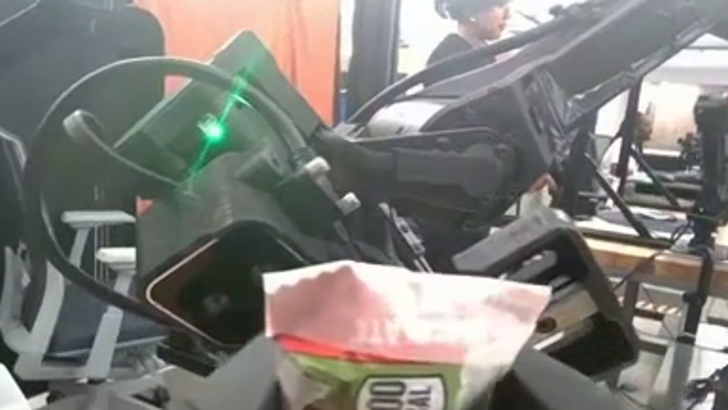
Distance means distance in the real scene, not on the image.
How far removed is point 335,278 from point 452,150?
20.2cm

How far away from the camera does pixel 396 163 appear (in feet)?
0.858

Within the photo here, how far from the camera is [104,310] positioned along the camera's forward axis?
5.553ft

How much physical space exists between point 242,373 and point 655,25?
30.1 cm

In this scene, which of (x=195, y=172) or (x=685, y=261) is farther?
(x=685, y=261)

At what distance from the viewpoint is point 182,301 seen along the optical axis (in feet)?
0.590

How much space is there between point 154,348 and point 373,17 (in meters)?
1.622

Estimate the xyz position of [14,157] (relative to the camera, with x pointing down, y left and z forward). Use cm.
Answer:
(-12.5, 92.4, 156.2)

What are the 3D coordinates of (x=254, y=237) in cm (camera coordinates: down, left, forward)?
(1.0, 3.3, 17.8)

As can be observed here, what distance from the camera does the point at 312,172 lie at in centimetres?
20.4

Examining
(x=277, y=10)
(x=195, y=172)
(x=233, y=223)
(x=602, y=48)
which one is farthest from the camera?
(x=277, y=10)

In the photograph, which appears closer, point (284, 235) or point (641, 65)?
point (284, 235)

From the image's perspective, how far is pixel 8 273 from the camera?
1.688 metres

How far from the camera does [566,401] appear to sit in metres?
0.075

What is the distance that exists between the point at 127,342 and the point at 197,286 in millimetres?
1739

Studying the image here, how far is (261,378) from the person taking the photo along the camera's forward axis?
78 mm

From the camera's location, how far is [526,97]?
287 mm

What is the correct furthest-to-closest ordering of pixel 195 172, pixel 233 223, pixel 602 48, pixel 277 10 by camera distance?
pixel 277 10, pixel 602 48, pixel 195 172, pixel 233 223

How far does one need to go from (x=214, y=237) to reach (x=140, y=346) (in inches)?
71.74

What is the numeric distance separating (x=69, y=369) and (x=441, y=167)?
67.09 inches

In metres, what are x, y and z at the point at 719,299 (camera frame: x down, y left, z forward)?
(0.263, -0.980, 1.697)

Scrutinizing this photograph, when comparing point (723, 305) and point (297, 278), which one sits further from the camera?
point (723, 305)

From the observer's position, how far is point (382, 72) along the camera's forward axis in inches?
22.18
